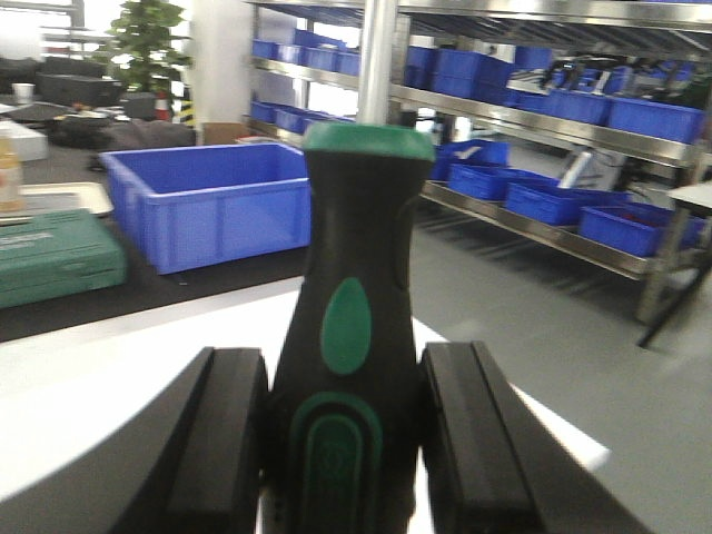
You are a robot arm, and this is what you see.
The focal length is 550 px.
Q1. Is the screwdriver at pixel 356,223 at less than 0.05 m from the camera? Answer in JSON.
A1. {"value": false}

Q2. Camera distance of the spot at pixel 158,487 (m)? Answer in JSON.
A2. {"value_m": 0.07}

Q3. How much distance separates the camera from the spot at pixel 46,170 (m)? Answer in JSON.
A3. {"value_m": 1.61}

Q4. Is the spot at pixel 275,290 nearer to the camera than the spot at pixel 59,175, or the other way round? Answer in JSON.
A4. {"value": "spot at pixel 275,290"}

